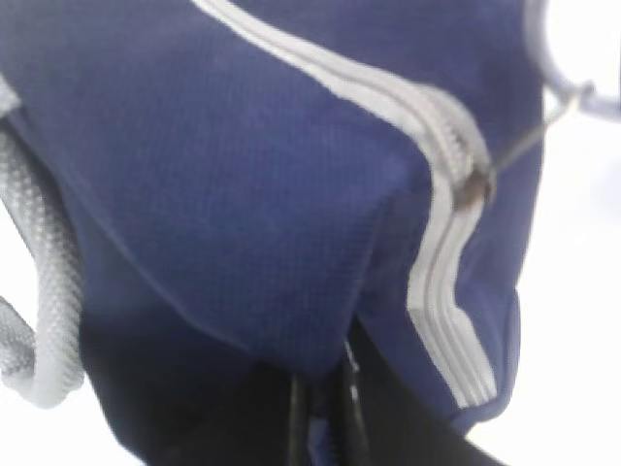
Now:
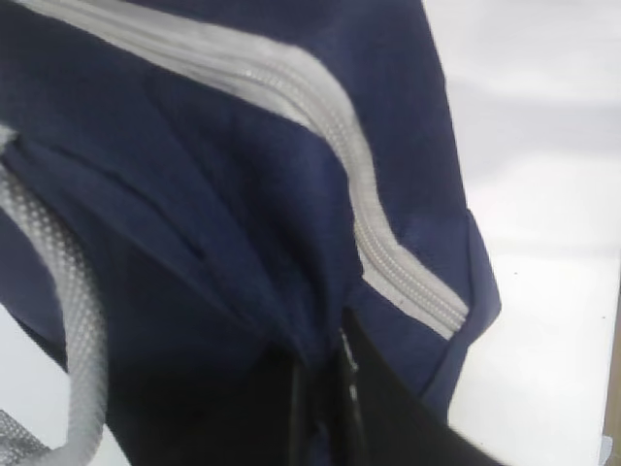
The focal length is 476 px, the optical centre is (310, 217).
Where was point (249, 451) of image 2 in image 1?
on the gripper
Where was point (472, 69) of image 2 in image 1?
[598, 168]
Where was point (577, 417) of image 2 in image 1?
out of view
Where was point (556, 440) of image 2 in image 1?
out of view
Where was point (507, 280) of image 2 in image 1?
[603, 427]
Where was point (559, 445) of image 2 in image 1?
out of view
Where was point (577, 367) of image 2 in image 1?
out of view
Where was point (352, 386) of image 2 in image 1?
on the gripper
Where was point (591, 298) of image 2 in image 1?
out of view
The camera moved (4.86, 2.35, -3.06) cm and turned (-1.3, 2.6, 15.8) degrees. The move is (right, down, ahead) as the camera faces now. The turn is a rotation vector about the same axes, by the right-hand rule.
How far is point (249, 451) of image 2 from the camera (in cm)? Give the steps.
In image 1: it moves with the camera, so can't triangulate
Depth ≈ 6.3 cm
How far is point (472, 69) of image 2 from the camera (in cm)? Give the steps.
In image 1: (598, 168)
Lens distortion: small
Corrected for the turn = (598, 168) rotated by (1.3, -2.6, -15.8) degrees = (546, 86)
Parallax in x = 546 − 472 = 74 px
Pixels from centre = 546 − 310 = 236 px
Depth = (focal length × move right − pixels from centre × move ahead) / parallax = (476 × 4.86 − 236 × (-3.06)) / 74 = (2313.36 − (-722.16)) / 74 = 3035.52 / 74 = 41.0 cm
